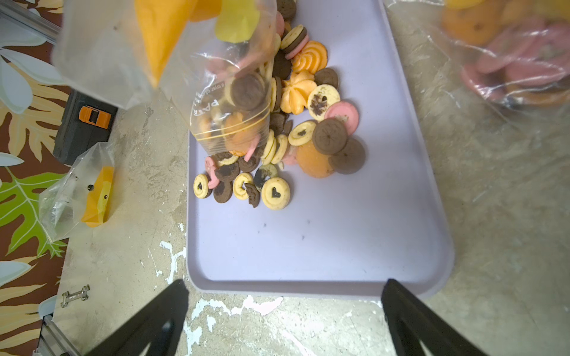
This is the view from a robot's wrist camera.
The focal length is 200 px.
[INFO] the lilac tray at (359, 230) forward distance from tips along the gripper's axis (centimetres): 6.6
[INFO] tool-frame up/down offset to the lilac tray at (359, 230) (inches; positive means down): 0.9
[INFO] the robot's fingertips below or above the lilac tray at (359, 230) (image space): below
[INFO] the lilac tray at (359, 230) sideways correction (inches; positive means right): 2.4
